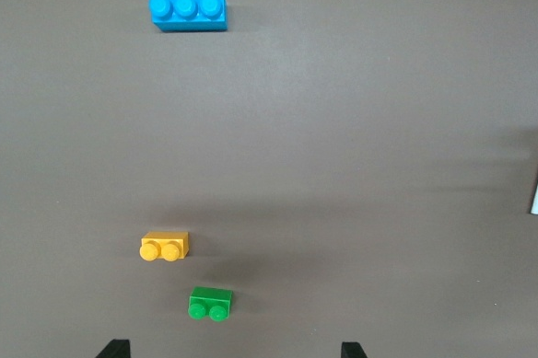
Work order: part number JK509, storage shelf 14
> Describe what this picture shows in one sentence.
A few colourful toy building bricks are spread out on a plain grey surface, with dark gripper tips at the bottom edge and a pale object just visible at the right edge.
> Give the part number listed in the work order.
The part number is JK509.
> Along the gripper's pointing direction, how far is the fingertip plane from the green brick @ <211, 303>? Say it as you would aloud.
thirty-seven centimetres
> Break down the path from the hand to the blue brick @ <188, 10> into its three gripper-frame parts. Say it as you would aloud.
eight centimetres left / twenty-nine centimetres up / thirty-one centimetres forward
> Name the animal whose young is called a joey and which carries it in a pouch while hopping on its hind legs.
A kangaroo
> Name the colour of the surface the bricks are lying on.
Grey
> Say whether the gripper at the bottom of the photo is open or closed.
The gripper is open.
